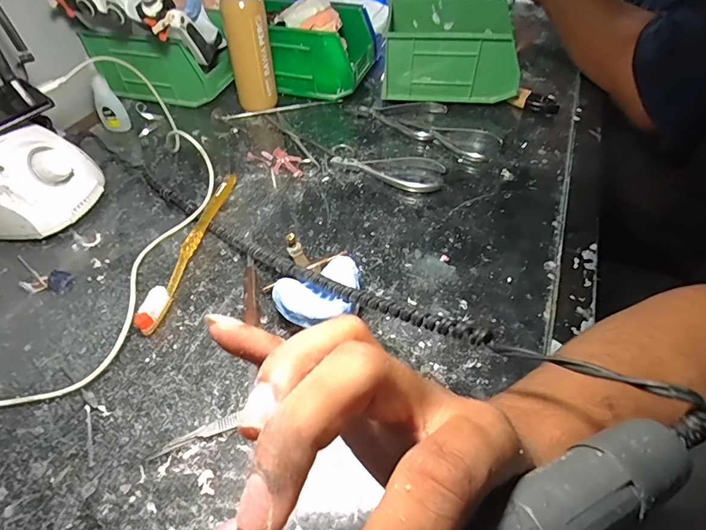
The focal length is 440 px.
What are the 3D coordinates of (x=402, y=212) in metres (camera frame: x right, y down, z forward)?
(0.049, -0.053, 0.438)

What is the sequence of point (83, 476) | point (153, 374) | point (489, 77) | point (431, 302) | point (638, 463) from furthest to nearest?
1. point (489, 77)
2. point (431, 302)
3. point (153, 374)
4. point (83, 476)
5. point (638, 463)

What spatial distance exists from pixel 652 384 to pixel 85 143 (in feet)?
1.87

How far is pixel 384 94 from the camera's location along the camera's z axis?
573 mm

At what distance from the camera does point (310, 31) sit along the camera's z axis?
0.53 m

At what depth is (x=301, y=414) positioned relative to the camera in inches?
4.38

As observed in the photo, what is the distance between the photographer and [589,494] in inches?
5.25

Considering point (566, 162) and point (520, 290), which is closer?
point (520, 290)

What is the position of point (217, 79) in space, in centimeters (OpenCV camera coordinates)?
(-17.8, -24.5, 57.3)

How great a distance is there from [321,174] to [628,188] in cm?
56.1

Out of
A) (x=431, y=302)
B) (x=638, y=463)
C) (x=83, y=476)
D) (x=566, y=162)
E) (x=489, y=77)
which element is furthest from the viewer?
(x=489, y=77)

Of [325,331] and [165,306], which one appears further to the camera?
[165,306]

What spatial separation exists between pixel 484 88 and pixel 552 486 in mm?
517

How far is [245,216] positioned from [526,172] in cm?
30.6

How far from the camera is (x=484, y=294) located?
14.34 inches

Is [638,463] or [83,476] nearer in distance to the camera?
[638,463]

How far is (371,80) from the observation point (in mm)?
649

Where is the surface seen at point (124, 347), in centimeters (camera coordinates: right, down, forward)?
(-17.7, 6.4, 33.7)

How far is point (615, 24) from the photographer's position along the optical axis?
610 mm

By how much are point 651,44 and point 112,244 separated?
681 millimetres

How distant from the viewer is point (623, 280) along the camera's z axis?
0.94 metres

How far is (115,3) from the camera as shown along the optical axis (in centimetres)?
45.9

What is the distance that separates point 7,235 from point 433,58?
0.49 metres
